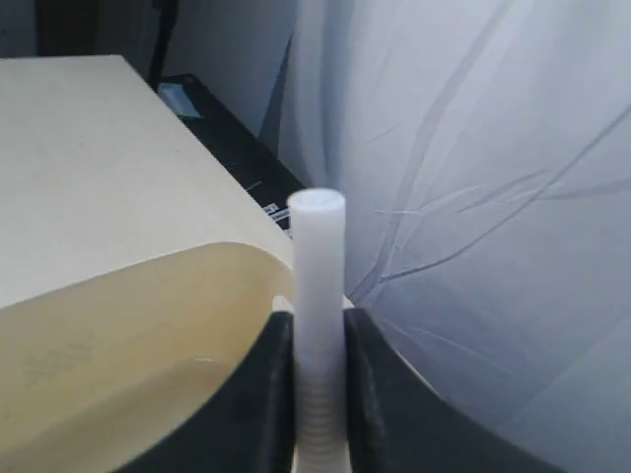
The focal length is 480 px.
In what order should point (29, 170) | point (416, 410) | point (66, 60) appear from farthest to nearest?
point (66, 60)
point (29, 170)
point (416, 410)

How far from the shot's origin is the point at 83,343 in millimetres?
355

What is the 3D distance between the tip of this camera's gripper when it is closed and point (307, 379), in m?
0.019

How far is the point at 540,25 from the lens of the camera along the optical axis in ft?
1.590

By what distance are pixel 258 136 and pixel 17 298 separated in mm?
756

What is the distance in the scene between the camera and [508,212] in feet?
1.847

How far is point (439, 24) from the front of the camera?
1.886 ft

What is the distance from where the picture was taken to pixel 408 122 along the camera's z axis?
25.28 inches

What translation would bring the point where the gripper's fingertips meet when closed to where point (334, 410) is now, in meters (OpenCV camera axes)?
(0.003, 0.008, -0.016)

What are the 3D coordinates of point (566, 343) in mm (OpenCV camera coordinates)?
(286, 144, 556)

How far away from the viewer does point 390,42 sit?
643 millimetres

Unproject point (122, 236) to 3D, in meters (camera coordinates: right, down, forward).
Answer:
(-0.213, 0.023, 0.544)

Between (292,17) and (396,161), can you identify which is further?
(292,17)

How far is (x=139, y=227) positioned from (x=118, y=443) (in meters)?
0.248

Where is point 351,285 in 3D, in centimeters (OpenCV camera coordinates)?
(6.2, 11.5, 80.9)

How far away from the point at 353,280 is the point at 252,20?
0.609 metres

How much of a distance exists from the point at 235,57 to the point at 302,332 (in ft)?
3.662

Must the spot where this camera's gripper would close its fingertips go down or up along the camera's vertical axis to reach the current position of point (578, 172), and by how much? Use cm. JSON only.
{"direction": "up", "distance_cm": 7.7}

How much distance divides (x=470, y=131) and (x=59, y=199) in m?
0.477

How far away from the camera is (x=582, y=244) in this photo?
0.514 metres

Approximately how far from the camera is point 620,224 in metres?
0.482

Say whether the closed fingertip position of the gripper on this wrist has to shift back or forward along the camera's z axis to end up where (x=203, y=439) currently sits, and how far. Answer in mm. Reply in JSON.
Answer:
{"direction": "back", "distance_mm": 52}

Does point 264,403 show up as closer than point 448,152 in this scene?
Yes

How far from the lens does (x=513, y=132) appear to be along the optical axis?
0.532 meters

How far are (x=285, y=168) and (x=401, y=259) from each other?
18.60 inches

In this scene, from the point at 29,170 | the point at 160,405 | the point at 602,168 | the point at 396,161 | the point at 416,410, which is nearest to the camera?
the point at 416,410

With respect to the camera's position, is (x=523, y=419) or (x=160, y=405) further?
(x=523, y=419)
